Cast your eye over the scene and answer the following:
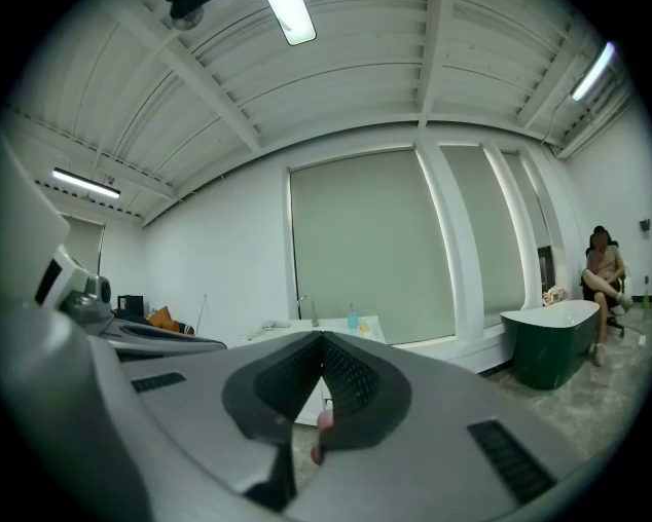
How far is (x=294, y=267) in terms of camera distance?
1592 mm

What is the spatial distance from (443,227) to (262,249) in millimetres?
1797

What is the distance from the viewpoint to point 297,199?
167.3 centimetres

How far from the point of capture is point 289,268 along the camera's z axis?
1.492 meters

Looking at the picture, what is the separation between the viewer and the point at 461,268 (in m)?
1.083

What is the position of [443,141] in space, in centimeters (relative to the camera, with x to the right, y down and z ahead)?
(138.6, -140.4, 127.5)

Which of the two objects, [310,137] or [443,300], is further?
[310,137]

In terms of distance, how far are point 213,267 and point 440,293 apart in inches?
96.81

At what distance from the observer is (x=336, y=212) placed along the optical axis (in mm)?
1552

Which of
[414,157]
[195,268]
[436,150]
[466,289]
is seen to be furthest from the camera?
[195,268]

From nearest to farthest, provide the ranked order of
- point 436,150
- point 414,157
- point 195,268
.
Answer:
1. point 436,150
2. point 414,157
3. point 195,268

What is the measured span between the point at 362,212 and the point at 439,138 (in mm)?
1316

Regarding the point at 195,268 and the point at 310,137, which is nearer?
the point at 310,137

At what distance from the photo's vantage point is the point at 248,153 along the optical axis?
4.857 ft

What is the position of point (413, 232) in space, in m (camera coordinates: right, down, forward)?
(0.843, -0.269, 1.359)

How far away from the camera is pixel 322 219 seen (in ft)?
5.179

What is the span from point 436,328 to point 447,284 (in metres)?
0.430

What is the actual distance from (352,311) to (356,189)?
47.70 inches

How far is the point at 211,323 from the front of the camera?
156.3cm

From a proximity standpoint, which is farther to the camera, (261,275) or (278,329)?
(261,275)

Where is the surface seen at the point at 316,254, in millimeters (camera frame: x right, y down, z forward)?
(-98, -67, 1554)

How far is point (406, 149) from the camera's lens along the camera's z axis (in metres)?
1.437

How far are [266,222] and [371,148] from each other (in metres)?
1.440
